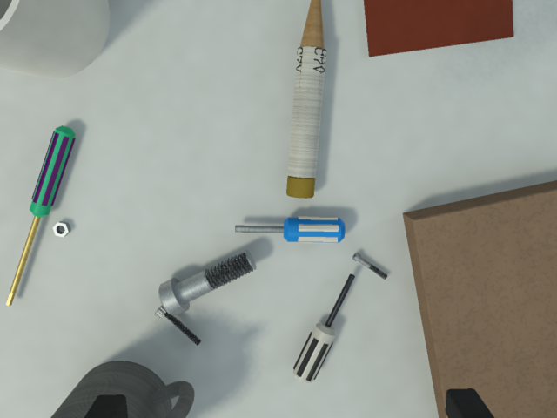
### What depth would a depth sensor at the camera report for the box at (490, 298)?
0.307 meters

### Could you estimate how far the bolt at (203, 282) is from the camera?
0.314 meters

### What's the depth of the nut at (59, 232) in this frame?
0.327 meters

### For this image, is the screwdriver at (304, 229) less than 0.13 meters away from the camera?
No

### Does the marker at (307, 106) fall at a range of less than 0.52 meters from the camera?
Yes

